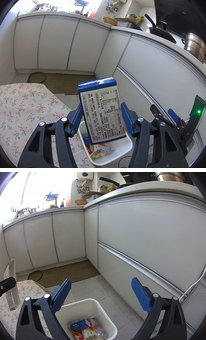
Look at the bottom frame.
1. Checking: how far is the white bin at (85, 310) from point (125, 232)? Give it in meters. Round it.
About 0.46 m
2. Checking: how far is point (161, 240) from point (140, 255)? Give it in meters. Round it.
About 0.13 m
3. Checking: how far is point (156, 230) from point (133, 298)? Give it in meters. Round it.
About 0.40 m
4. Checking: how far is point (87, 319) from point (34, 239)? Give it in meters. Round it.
About 0.98 m
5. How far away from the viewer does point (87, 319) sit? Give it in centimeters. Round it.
About 38 cm
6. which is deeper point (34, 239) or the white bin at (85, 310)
Point (34, 239)
